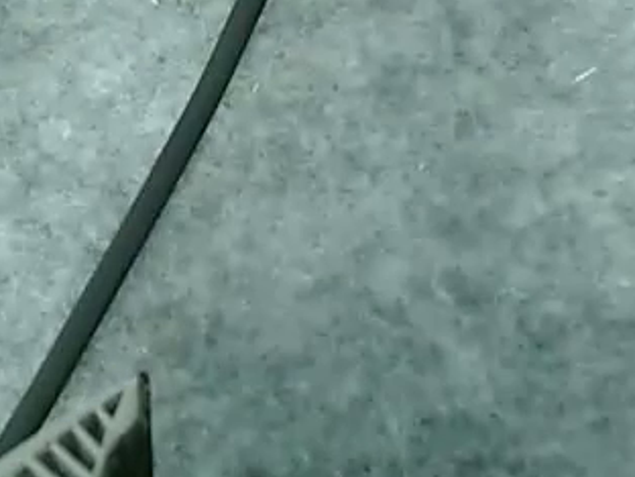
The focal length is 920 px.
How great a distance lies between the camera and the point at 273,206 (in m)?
0.161

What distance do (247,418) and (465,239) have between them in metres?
0.047

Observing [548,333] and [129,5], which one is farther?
[129,5]

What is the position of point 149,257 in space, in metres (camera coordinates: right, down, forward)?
(-0.030, 0.003, 0.160)

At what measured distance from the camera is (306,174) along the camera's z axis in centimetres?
16.2

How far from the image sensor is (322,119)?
164mm

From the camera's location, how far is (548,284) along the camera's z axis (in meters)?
0.152

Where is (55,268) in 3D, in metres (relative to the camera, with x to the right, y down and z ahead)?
(-0.047, 0.005, 0.162)

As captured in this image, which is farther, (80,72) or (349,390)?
(80,72)

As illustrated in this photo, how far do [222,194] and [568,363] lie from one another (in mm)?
64

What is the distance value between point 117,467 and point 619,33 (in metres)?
0.113

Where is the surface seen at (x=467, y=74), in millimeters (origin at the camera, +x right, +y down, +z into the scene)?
(26, -29, 163)

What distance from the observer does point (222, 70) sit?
0.546ft

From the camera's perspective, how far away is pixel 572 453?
0.145 meters

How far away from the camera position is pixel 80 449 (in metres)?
0.106

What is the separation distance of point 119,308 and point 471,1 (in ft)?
0.272

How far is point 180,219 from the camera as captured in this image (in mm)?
162

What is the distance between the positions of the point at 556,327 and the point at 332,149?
0.048 m

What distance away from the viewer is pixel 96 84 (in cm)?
17.1
